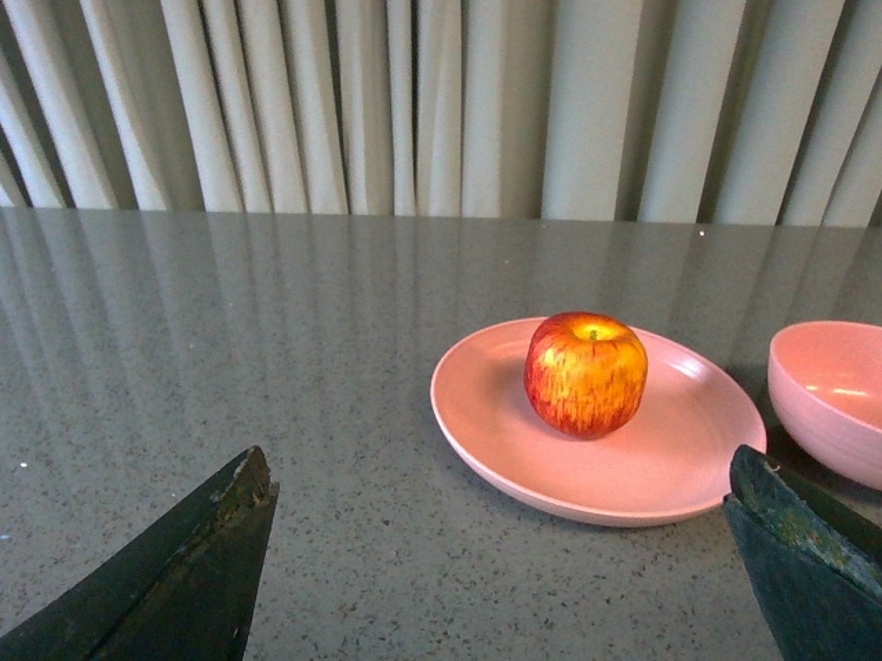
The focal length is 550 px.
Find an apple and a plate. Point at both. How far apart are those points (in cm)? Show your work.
Apple: at (586, 373), depth ≈ 30.0 cm
Plate: at (675, 462), depth ≈ 31.6 cm
Gap across the image ≈ 7.7 cm
Depth gap = 31.6 − 30.0 = 1.6 cm
Total distance = √(gap across the image² + depth gap²) = √(7.7² + 1.6²) = 7.9 cm
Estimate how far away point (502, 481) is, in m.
0.270
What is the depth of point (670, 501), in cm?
28.9
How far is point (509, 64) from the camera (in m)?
0.639
